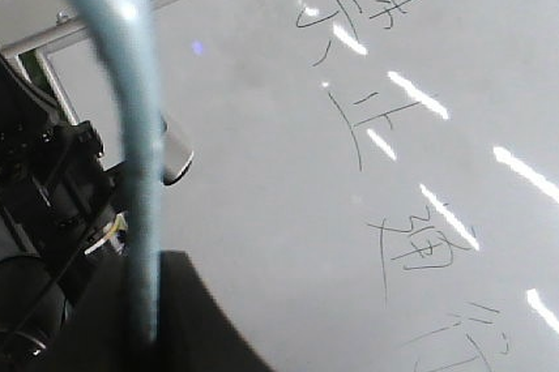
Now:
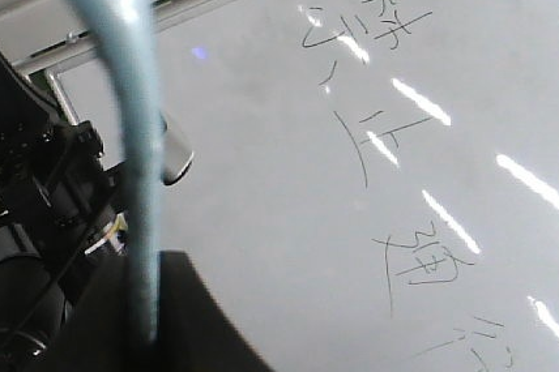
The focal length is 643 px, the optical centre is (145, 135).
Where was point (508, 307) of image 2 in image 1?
[504, 293]
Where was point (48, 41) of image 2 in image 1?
[40, 26]
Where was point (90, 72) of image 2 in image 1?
[81, 52]
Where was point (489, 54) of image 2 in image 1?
[485, 34]
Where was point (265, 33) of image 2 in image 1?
[258, 12]
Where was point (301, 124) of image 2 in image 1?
[294, 106]
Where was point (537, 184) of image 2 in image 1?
[533, 168]
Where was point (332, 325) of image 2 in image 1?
[326, 311]
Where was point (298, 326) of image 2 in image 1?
[291, 312]
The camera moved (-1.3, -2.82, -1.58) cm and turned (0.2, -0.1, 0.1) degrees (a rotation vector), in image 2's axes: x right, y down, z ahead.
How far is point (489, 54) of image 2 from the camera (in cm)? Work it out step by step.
In image 1: (485, 34)
Lens distortion: small
Without the rotation = (485, 34) rotated by (-0.2, 0.1, -0.1) degrees = (486, 36)
Disparity in y = 36 - 54 = -18 px
Pixels from centre = 36 - 135 = -99 px
Depth = (focal length × move down - pixels from centre × move ahead) / disparity = (643 × (-2.82) - (-99) × (-1.58)) / (-18) = (-1813.26 - 156.42) / (-18) = -1969.68 / (-18) = 109.4 cm
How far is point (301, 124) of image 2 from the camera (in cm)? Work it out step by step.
In image 1: (294, 106)
Lens distortion: small
Without the rotation = (294, 106) rotated by (-0.2, 0.1, -0.1) degrees = (295, 108)
Disparity in y = 108 - 124 = -16 px
Pixels from centre = 108 - 135 = -27 px
Depth = (focal length × move down - pixels from centre × move ahead) / disparity = (643 × (-2.82) - (-27) × (-1.58)) / (-16) = (-1813.26 - 42.66) / (-16) = -1855.92 / (-16) = 116.0 cm
